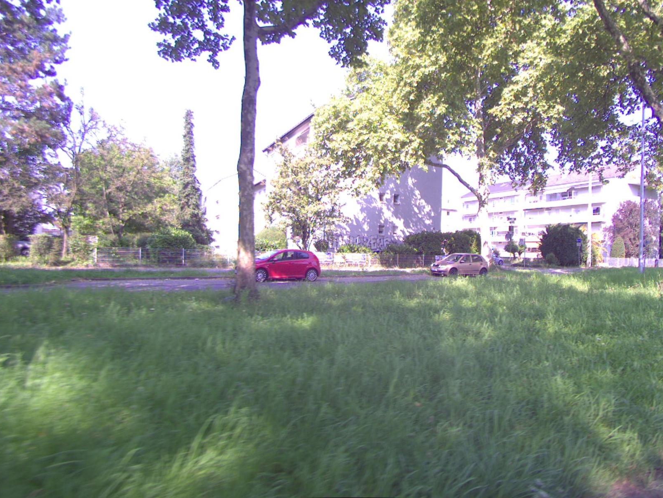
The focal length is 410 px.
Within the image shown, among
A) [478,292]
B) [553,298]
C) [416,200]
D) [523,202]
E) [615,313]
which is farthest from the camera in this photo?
[523,202]

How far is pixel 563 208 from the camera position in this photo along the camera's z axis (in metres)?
65.1

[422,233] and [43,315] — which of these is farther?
[422,233]

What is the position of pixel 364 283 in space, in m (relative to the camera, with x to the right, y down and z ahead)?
(0.82, 0.82, 10.07)

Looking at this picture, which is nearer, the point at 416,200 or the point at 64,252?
the point at 64,252

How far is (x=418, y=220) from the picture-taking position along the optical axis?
37844 mm

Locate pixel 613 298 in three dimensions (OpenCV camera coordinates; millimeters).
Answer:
(5421, 918, 7520)

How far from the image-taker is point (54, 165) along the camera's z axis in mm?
25117

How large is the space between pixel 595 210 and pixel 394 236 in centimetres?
4049

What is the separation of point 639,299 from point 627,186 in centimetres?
6608

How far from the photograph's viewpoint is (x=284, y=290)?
8708 millimetres

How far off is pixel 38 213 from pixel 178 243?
29.8 feet

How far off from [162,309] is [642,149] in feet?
82.5

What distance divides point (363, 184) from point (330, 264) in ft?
17.0

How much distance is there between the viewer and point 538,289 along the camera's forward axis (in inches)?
378

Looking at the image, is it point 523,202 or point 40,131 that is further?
point 523,202

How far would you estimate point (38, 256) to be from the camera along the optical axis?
21.1 m

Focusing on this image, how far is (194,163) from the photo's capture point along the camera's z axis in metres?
47.3

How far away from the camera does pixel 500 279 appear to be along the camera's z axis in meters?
11.6

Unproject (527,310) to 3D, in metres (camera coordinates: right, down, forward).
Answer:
(3.31, 1.00, 6.68)

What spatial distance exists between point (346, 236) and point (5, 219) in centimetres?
2234

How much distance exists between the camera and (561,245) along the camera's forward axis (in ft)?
134

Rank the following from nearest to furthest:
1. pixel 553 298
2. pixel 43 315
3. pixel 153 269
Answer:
pixel 43 315
pixel 553 298
pixel 153 269
